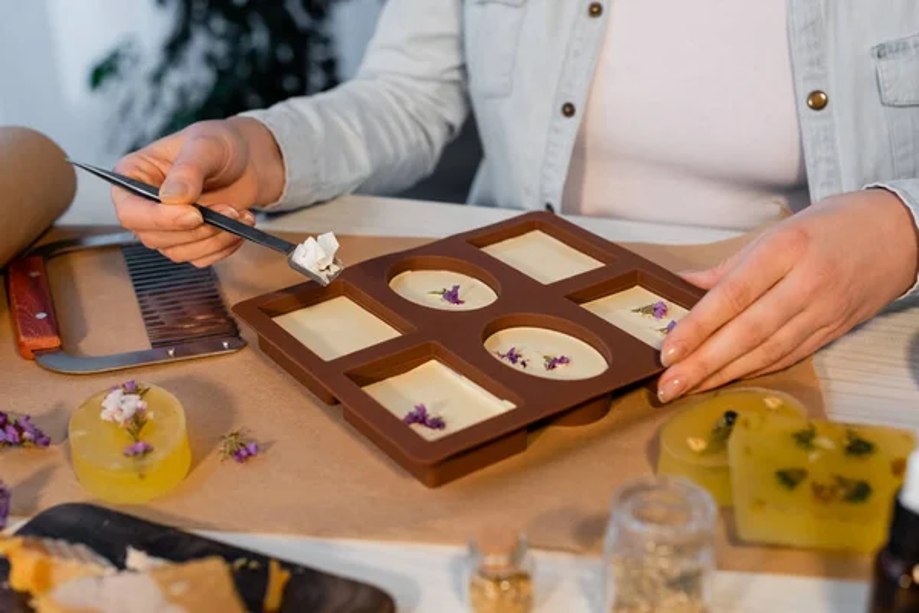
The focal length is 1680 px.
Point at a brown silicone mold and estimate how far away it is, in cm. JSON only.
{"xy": [467, 342], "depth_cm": 78.8}
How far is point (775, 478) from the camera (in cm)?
68.9
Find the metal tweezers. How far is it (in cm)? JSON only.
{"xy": [218, 221], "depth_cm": 85.1}
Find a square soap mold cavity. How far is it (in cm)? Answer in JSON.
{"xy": [435, 397], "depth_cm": 76.7}
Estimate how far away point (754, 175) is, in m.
1.01
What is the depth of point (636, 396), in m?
0.79
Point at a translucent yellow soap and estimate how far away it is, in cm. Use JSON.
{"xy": [815, 481], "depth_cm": 68.7}
